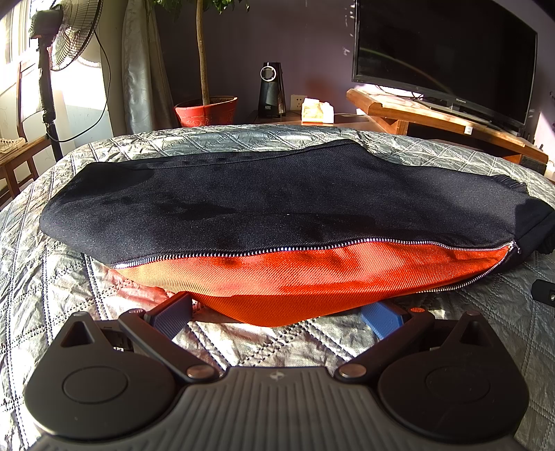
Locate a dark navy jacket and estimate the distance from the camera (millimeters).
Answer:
(264,201), 239 millimeters

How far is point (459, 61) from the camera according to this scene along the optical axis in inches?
27.97

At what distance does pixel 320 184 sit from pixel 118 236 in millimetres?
198

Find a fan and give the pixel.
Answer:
(69, 35)

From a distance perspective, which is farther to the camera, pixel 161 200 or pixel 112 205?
pixel 161 200

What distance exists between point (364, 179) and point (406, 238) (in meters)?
0.13

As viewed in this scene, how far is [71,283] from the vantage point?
156 millimetres

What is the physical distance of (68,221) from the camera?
0.564 ft

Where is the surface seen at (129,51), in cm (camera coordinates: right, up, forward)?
(-60.0, 75.5, 72.3)

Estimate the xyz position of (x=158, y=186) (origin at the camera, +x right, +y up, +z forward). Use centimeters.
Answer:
(-12.8, 5.4, 25.8)

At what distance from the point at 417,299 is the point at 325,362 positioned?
0.252ft

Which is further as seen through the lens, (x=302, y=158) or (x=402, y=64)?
(x=402, y=64)

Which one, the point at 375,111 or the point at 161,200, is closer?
the point at 161,200

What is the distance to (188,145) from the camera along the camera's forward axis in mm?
376

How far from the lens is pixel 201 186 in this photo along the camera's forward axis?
26.2cm

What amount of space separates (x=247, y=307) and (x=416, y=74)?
113.5cm

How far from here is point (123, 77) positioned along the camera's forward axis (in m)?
0.79

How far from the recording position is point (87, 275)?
166 mm

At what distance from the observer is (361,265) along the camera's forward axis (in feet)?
0.43

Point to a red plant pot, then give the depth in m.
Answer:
(206, 111), 0.828 m
